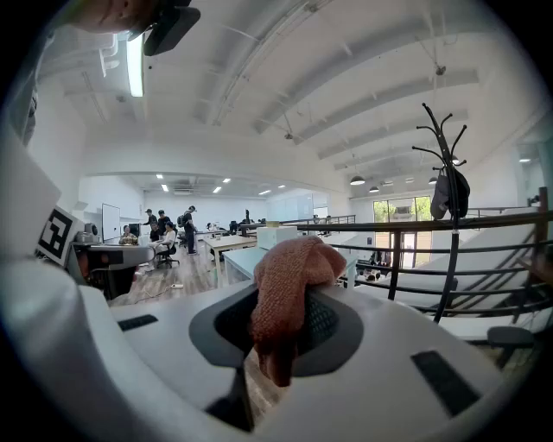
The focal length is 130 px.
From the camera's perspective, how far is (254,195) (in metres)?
6.489

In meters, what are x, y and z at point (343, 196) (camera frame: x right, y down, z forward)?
(3.412, -1.091, 6.454)

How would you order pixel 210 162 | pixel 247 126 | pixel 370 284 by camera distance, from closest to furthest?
pixel 370 284
pixel 210 162
pixel 247 126

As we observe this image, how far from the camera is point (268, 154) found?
383.0 cm

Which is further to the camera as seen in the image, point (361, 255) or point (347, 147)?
point (361, 255)

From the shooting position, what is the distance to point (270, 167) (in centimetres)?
387.4

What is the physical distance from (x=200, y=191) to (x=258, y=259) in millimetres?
6196

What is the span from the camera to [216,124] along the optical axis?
8.717 ft

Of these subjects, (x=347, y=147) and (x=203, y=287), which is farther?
(x=347, y=147)

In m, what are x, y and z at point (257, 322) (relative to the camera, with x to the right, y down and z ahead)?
(-0.013, 0.064, 0.066)

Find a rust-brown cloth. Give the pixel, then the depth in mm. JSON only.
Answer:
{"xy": [294, 263], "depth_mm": 84}

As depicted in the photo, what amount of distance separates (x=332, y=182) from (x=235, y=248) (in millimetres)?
5520

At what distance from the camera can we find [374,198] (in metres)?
5.586

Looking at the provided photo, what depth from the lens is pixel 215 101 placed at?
77.52 inches

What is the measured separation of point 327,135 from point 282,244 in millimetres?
4952

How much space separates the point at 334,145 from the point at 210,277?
5897 mm

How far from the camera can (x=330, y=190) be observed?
231.92 inches

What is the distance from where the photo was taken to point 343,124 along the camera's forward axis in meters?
3.241
